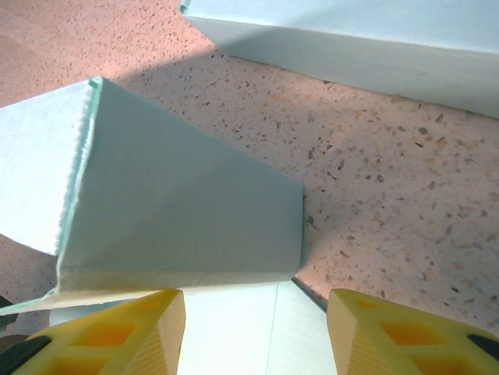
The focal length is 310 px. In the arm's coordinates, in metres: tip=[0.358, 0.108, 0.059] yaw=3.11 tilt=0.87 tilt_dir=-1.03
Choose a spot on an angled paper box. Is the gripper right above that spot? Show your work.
Angled paper box: pixel (144, 205)
Spot straight below the gripper: (316, 291)
Gap right in the image ≈ -0.007 m
Gap up in the image ≈ 0.026 m
Image right, in the arm's axes = (cos(yaw), sin(yaw)) = (cos(3.11), sin(3.11)) = (-1.000, 0.032)
Image up, in the arm's axes = (-sin(yaw), cos(yaw)) = (-0.032, -1.000)
Move = gap right × image right + gap up × image up = -0.007 × (-1.000, 0.032) + 0.026 × (-0.032, -1.000) = (0.006, -0.026) m
Goal = tip + move = (0.358, 0.108) + (0.006, -0.026) = (0.364, 0.082) m
Length of the move = √(0.006² + (-0.026)²) = 0.027 m
Lined up (within 0.02 m)? 0.027 ≥ 0.02, so no
